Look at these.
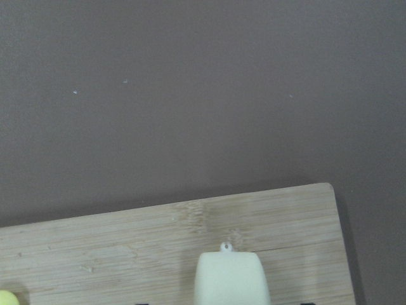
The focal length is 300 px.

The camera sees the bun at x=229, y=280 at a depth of 14 centimeters.
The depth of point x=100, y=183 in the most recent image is 20 centimeters.
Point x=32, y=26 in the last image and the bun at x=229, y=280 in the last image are 22 centimeters apart.
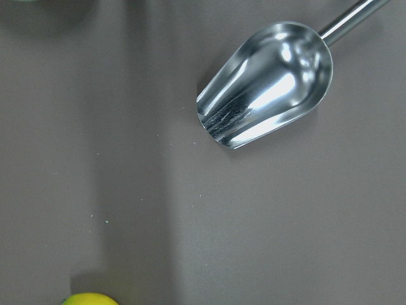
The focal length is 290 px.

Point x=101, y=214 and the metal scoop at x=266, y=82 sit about 25 centimeters from each other.
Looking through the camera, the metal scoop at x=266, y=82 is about 31 centimeters away.
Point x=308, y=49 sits 30 centimeters from the camera.
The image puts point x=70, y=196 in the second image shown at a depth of 36 centimeters.
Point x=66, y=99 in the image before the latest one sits 21 centimeters from the camera.
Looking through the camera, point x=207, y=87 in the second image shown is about 32 centimeters away.
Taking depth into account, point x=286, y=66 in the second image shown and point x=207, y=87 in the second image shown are 9 centimeters apart.
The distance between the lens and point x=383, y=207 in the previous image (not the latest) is 19 centimeters.
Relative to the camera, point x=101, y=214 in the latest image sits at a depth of 36 centimeters.
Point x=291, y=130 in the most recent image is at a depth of 34 centimeters.
